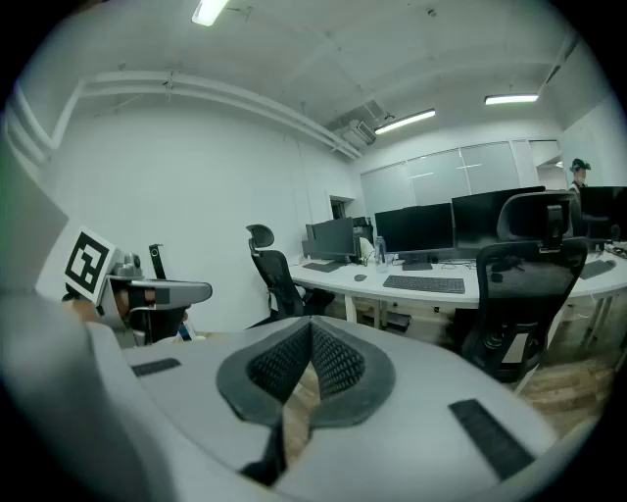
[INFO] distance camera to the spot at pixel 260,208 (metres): 1.824
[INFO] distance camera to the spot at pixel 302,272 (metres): 1.388
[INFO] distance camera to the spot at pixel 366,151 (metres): 3.189
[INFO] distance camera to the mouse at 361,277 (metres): 0.945
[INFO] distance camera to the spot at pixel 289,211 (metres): 2.165
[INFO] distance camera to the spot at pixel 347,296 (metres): 0.922
